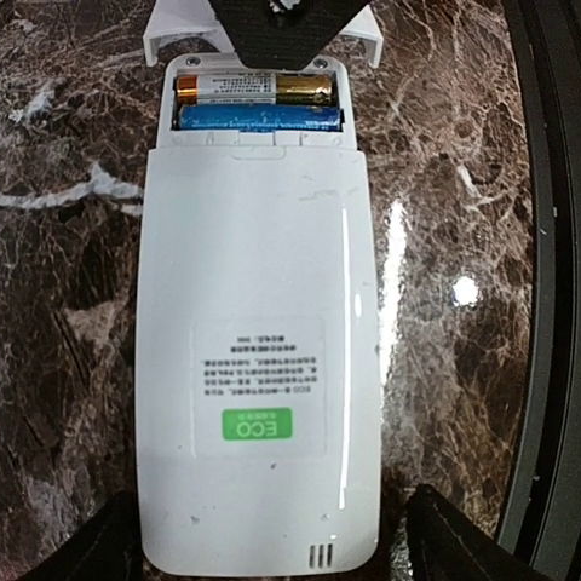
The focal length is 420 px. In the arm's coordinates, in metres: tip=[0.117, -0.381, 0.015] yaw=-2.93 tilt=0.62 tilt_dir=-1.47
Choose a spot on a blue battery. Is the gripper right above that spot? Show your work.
Blue battery: pixel (257, 118)
Spot straight below the gripper: (277, 511)
Error right in the picture ≈ -0.003 m
Error up in the picture ≈ 0.099 m
Picture right, in the arm's axes = (cos(yaw), sin(yaw)) = (cos(-2.93), sin(-2.93)) = (-0.978, -0.210)
Picture up, in the arm's axes = (-sin(yaw), cos(yaw)) = (0.210, -0.978)
Move = error right × picture right + error up × picture up = -0.003 × (-0.978, -0.210) + 0.099 × (0.210, -0.978) = (0.024, -0.096) m
New position = tip + move = (0.117, -0.381) + (0.024, -0.096) = (0.141, -0.477) m
Length of the move = √(0.024² + (-0.096)²) = 0.099 m
Lined up (within 0.02 m)? 0.099 ≥ 0.02, so no
